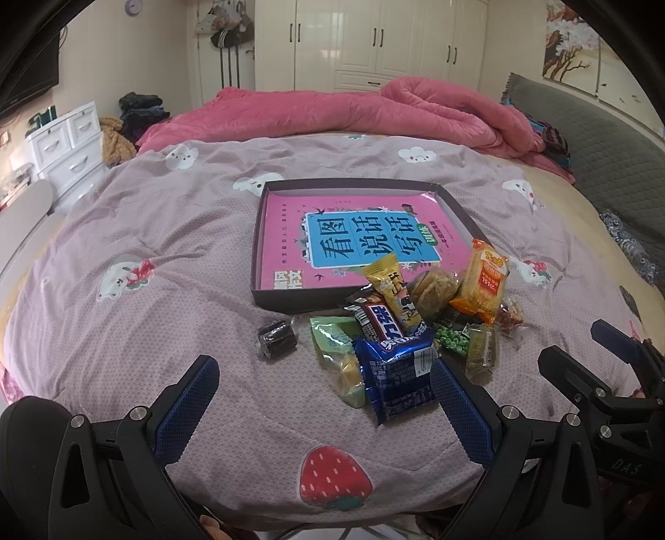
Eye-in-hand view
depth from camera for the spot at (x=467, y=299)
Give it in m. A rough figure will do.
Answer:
0.21 m
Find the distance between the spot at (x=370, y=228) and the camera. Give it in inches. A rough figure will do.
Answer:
14 in
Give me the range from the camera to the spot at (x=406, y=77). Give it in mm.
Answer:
808 mm
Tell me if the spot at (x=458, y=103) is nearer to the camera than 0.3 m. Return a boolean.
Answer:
false
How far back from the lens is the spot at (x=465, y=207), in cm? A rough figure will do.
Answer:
39 cm
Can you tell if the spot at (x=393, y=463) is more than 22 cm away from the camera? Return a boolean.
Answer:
false
